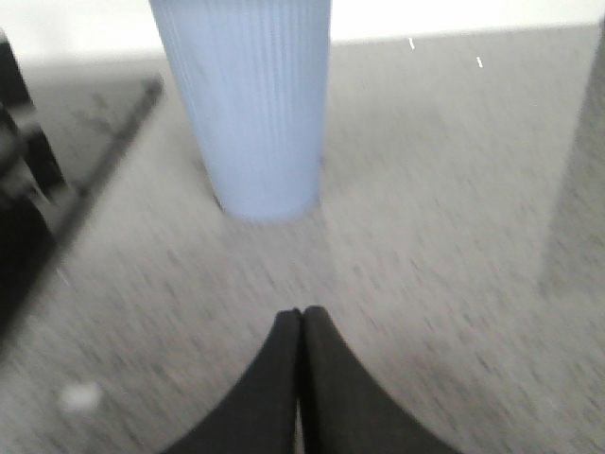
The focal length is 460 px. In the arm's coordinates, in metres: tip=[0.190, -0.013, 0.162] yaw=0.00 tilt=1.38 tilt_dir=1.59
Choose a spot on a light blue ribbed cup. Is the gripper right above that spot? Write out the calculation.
Light blue ribbed cup: pixel (249, 59)
Where the gripper would land: (326, 450)
Gap right in the image: about -0.016 m
Gap up in the image: about 0.106 m
Image right, in the arm's axes = (cos(yaw), sin(yaw)) = (cos(0.00), sin(0.00)) = (1.000, 0.000)
Image up, in the arm's axes = (-sin(yaw), cos(yaw)) = (0.000, 1.000)
Move = gap right * image right + gap up * image up = -0.016 * (1.000, 0.000) + 0.106 * (0.000, 1.000) = (-0.016, 0.106) m
New position = tip + move = (0.190, -0.013) + (-0.016, 0.106) = (0.174, 0.093) m
Length of the move = sqrt((-0.016)^2 + 0.106^2) = 0.107 m
Lined up (within 0.02 m)? 0.107 >= 0.02, so no
